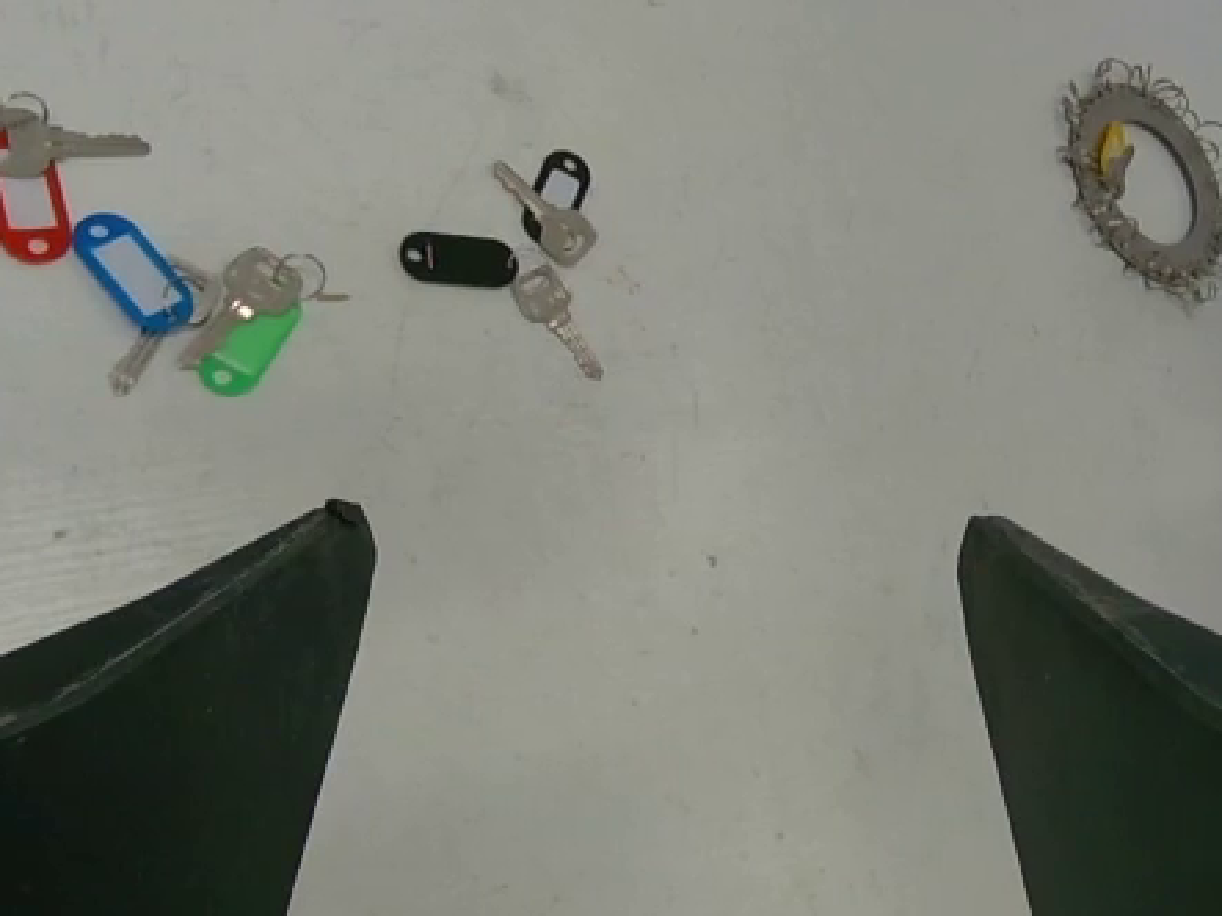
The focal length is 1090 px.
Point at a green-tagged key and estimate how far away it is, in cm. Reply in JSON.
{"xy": [233, 371], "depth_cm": 38.1}
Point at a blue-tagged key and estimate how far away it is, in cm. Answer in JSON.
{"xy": [122, 257], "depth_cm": 37.1}
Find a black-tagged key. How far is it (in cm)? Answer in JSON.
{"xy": [439, 257], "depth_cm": 43.1}
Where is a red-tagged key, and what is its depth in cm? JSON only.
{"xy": [28, 211], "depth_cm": 36.2}
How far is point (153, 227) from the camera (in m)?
0.382
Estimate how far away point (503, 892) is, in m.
0.380
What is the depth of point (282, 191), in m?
0.410
